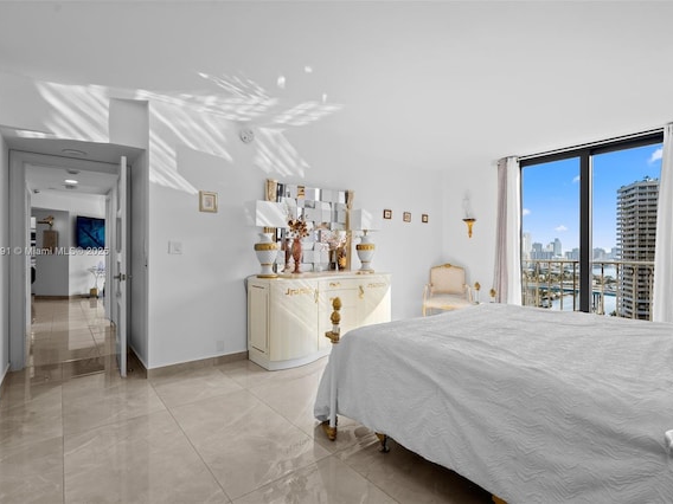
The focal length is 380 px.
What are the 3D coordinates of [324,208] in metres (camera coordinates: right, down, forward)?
(-0.15, -0.51, 4.43)

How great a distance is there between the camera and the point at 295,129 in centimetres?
409

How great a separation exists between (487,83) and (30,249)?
4475mm

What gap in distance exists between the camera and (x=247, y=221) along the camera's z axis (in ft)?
12.7

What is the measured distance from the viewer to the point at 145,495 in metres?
1.76

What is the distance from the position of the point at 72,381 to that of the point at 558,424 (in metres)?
3.62

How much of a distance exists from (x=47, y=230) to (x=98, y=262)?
1216mm

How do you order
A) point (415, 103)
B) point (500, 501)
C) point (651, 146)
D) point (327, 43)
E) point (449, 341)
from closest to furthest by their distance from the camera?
point (500, 501) < point (449, 341) < point (327, 43) < point (415, 103) < point (651, 146)

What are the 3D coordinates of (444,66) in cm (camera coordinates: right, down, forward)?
(76, -131, 265)

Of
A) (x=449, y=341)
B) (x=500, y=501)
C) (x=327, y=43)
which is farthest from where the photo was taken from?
(x=327, y=43)

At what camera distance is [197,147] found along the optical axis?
3.59m

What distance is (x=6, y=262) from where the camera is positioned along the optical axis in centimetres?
334

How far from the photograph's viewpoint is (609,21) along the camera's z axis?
2.13 meters

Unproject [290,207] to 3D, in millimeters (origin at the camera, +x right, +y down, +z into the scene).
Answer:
(-506, -493, 4156)

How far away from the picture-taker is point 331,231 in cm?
451

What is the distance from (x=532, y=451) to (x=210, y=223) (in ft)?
10.4

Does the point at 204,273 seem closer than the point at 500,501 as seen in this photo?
No

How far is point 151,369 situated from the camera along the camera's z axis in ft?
10.9

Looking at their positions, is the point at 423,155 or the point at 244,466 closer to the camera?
the point at 244,466

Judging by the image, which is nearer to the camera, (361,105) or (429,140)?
(361,105)

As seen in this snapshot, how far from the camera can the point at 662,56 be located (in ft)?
8.13

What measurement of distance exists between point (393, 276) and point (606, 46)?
3.38 meters

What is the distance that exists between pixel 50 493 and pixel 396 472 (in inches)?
65.5
